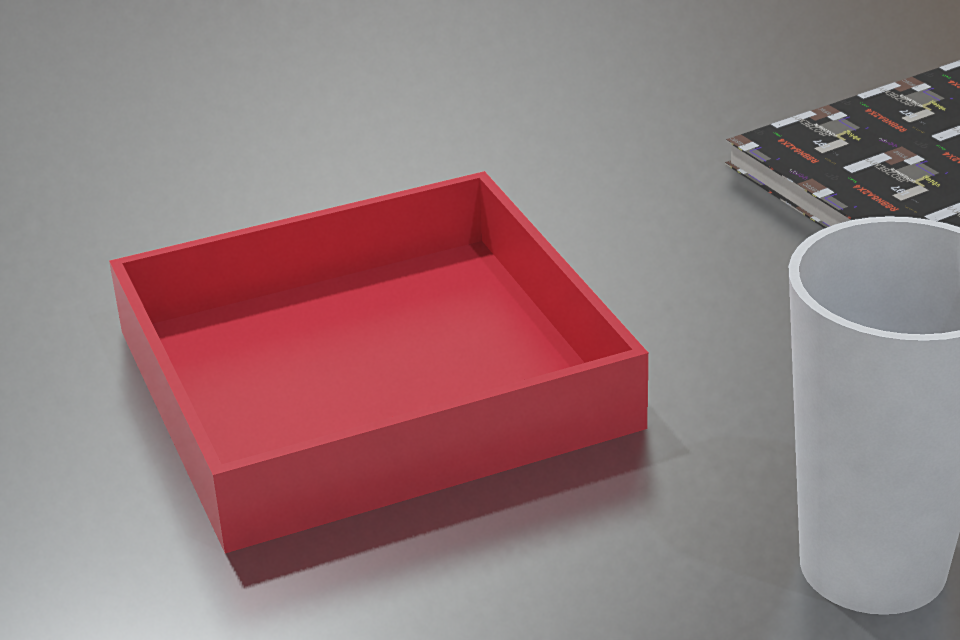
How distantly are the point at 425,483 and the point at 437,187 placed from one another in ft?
0.518

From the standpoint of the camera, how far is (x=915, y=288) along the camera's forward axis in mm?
550

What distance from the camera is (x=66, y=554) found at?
59.6 cm

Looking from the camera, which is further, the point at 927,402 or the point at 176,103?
the point at 176,103

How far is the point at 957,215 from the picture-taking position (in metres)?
0.733

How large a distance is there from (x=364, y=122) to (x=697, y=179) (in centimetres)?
16.5

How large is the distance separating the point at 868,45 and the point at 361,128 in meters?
0.262

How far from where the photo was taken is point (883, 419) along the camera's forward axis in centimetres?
50.9

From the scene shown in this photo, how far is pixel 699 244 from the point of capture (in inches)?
29.37

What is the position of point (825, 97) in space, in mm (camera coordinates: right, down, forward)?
(165, -106, 853)

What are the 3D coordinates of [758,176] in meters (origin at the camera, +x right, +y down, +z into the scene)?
(0.123, -0.063, 0.786)

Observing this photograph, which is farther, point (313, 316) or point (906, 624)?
point (313, 316)

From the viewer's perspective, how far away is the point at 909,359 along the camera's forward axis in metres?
0.493

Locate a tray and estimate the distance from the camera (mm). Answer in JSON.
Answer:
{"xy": [372, 353], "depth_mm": 683}

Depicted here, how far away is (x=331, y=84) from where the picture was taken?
34.83 inches

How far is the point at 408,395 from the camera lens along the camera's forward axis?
0.659 m

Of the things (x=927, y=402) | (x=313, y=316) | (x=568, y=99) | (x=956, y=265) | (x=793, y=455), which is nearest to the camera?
(x=927, y=402)

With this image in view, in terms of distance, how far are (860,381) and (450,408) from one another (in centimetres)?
15.3
